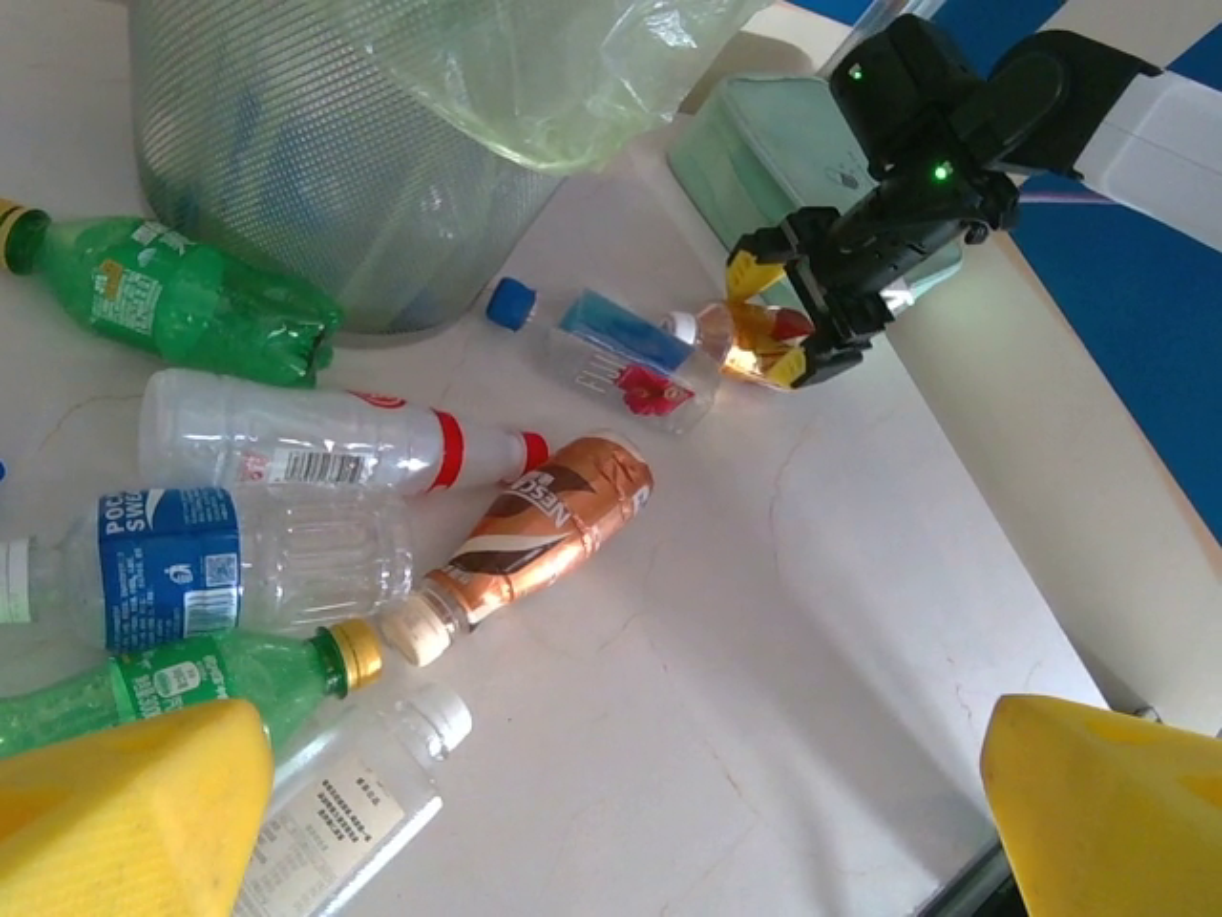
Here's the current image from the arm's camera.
Q: To blur out the white-capped bottle at (155, 568) for privacy, which half of the image should I blur, right or left?
(A) left (B) right
A: (A)
Q: To set a cup down as far from the plastic bottle at (222, 430) as possible, which side of the image should it go on, right or left?
(A) left (B) right
A: (B)
Q: Suppose I mirror this picture across its vertical axis. Would the plastic bottle at (222, 430) then appear on the right or left?
(A) left (B) right
A: (B)
